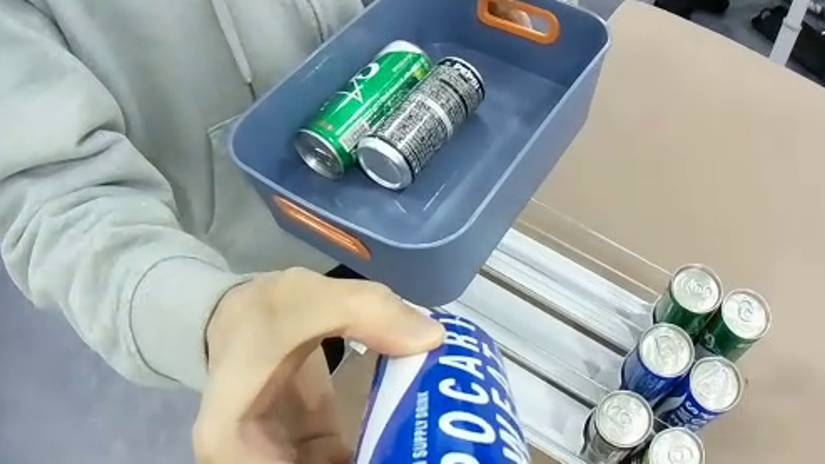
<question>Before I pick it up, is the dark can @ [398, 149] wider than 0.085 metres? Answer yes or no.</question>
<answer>No</answer>
